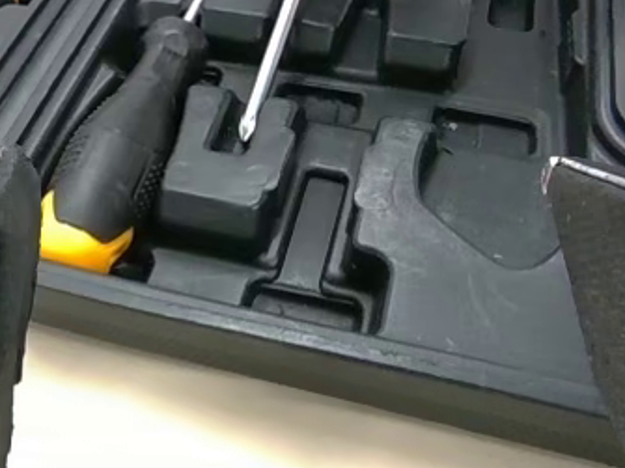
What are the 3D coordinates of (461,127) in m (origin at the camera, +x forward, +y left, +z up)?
(0.223, -0.044, 0.032)

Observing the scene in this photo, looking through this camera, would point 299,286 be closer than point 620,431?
No

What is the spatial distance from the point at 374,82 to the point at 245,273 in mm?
82

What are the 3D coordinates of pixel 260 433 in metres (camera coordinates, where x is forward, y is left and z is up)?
(0.167, 0.012, -0.045)

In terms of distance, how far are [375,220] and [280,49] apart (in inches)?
2.52

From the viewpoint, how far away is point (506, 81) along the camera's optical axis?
0.754ft

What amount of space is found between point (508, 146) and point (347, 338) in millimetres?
94

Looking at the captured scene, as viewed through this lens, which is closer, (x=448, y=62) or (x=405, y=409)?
(x=405, y=409)

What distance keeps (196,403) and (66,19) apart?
12.1 cm

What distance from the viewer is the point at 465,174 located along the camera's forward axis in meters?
0.206

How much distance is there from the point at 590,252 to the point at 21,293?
70 mm

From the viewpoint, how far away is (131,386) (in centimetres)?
17.6

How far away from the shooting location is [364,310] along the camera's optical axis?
0.581 ft

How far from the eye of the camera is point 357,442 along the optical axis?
0.543 ft

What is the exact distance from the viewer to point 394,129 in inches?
8.05

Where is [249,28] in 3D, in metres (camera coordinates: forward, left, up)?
(0.225, 0.020, 0.064)

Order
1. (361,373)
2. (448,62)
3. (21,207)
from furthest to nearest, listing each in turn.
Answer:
(448,62)
(361,373)
(21,207)

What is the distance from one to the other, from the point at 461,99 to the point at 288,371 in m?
0.107

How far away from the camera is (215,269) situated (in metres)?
0.183

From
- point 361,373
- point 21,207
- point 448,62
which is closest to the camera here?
point 21,207

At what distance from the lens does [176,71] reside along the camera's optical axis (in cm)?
20.6

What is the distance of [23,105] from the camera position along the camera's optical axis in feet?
0.623
